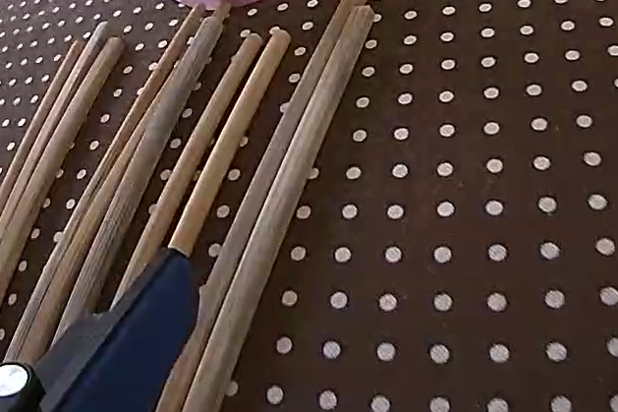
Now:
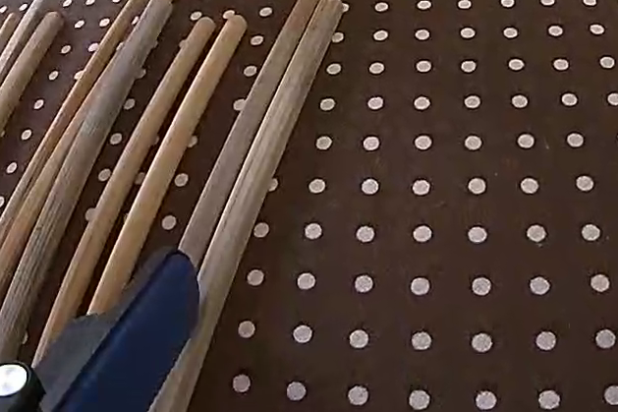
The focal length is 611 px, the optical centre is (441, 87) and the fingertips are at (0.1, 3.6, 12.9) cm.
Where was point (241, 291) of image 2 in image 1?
[284, 264]
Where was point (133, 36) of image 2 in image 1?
[188, 54]
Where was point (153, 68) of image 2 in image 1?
[207, 81]
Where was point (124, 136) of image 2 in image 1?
[182, 140]
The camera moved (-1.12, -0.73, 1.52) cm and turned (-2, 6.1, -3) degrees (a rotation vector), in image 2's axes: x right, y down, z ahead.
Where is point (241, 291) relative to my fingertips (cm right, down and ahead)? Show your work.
Match in image 1: (284, 264)
Lens distortion: too large to triangulate
Estimated depth ≈ 11.8 cm
Right of the camera ≈ -4.2 cm
Down from the camera ≈ 4.3 cm
Offset = (right, down, depth) - fingertips = (-4.2, 4.3, 11.8) - (0.1, 3.6, 12.9) = (-4.3, 0.7, -1.1) cm
Between the fingers? maybe
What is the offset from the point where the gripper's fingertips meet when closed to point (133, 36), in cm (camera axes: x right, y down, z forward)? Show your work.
Match in image 1: (188, 54)
Lens distortion: too large to triangulate
Estimated depth ≈ 16.0 cm
Right of the camera ≈ -8.9 cm
Down from the camera ≈ -1.4 cm
Offset = (right, down, depth) - fingertips = (-8.9, -1.4, 16.0) - (0.1, 3.6, 12.9) = (-9.0, -5.0, 3.1) cm
Between the fingers? no
